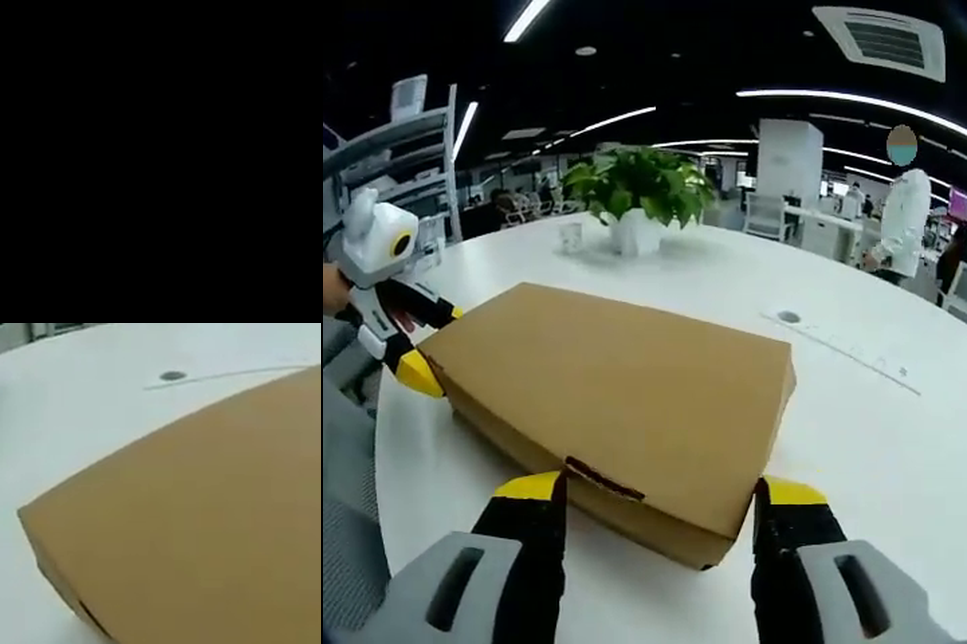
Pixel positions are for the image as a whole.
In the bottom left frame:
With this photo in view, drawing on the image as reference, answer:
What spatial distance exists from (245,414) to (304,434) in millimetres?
36

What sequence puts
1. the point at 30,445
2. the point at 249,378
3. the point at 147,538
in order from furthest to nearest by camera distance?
the point at 249,378
the point at 30,445
the point at 147,538

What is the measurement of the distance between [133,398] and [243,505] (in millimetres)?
351

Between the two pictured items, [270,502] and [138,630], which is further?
[270,502]

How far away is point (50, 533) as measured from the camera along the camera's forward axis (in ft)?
0.415

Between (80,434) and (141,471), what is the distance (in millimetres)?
261

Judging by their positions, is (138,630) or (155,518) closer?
(138,630)

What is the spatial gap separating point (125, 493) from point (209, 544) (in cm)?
4.4

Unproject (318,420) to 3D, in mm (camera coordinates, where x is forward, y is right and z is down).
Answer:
(170, 87, -38)

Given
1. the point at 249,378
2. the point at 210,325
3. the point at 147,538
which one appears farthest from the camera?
the point at 210,325

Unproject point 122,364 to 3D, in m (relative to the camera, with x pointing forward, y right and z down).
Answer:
(0.572, -0.079, -0.214)

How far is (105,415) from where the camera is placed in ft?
1.359

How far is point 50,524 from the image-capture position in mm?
130

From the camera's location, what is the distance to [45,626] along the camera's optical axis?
0.199m

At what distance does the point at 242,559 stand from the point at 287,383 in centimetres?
15.6

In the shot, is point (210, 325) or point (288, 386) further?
point (210, 325)

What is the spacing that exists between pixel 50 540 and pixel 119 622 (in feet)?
0.155

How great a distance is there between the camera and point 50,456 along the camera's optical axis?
1.174ft

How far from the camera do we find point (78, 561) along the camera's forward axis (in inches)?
4.48

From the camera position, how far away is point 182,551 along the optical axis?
4.36 inches

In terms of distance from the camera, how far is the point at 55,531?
5.00 inches

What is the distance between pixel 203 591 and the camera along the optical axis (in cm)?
9.8

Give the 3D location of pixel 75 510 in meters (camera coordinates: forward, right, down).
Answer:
(0.133, -0.036, 0.010)
